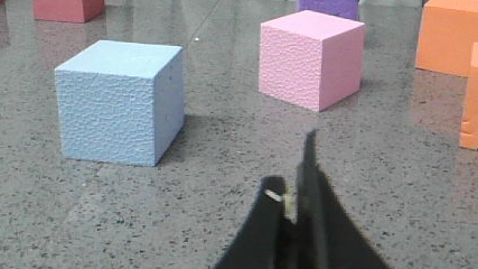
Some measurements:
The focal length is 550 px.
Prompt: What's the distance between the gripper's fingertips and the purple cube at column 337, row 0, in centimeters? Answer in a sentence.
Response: The gap from the gripper tips to the purple cube at column 337, row 0 is around 44.3 centimetres.

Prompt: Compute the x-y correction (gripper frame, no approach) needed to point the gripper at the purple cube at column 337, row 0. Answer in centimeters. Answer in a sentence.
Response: In the gripper's frame, pointing the fingers straight at the purple cube at column 337, row 0 calls for a shift of 4.5 centimetres right and 6.1 centimetres down.

